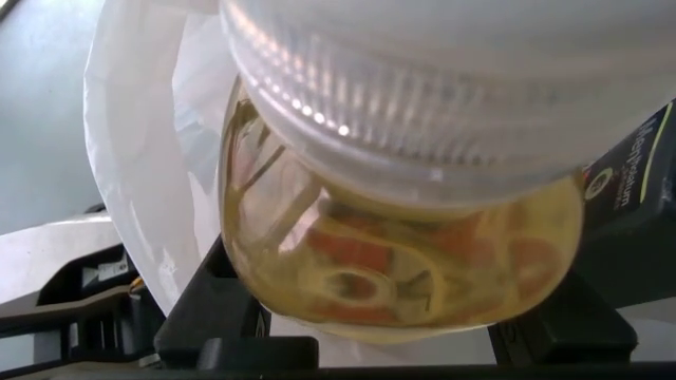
Range to the surface at 73,231 (inches)? A rough figure will do. Leave out the unit. -> 27
Range to the surface at 39,324 (inches)? A rough figure will do. Leave out the unit. -> 22
Range to the surface at 75,229 (inches)? A rough figure will do. Leave out the unit. -> 27
Range to the surface at 42,35 (inches)? A rough figure will do. Leave out the unit. -> 50
Range to the surface at 89,291 (inches)? A rough figure will do. Leave out the unit. -> 26
Range to the surface at 139,311 (inches)? A rough figure will do. Leave out the unit. -> 25
Any idea how far the surface at 89,291 is from the surface at 73,231 (inches)? A rough figure will do. Leave out the unit. -> 5
Compute the depth of the surface at 53,19 in camera coordinates. In inches, please. A rough figure will do. Leave out the unit. -> 51
